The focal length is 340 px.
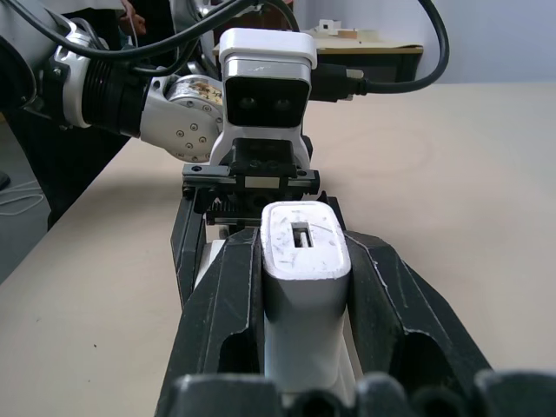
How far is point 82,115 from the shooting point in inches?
9.74

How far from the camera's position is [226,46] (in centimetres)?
15.0

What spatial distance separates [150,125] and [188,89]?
0.127 ft

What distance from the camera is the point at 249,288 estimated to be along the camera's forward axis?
0.215ft

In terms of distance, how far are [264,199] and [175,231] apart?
48 mm

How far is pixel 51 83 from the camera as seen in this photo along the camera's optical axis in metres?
0.232

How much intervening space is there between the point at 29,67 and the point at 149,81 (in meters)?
0.075

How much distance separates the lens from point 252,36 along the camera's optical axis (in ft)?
0.495

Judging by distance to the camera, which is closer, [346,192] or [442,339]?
[442,339]

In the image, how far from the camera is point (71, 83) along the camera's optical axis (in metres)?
0.229

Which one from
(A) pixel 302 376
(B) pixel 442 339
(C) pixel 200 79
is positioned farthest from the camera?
(C) pixel 200 79

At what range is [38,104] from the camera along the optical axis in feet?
0.796

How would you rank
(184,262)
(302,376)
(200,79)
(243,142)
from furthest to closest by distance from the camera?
(200,79) > (243,142) > (184,262) > (302,376)

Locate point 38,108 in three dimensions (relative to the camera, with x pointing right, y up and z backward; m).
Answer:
(-0.170, 0.072, -0.245)

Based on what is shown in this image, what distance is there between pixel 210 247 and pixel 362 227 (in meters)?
0.106

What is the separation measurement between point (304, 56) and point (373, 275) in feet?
0.377

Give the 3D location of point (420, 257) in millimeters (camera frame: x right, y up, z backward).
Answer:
(86, -29, -199)

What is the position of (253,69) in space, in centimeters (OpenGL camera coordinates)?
(-0.9, 6.1, -15.1)

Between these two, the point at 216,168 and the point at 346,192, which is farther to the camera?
the point at 346,192

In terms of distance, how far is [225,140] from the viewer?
19.7 cm

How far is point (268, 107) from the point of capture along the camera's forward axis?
17.1 cm

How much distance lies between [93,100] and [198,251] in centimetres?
15.6
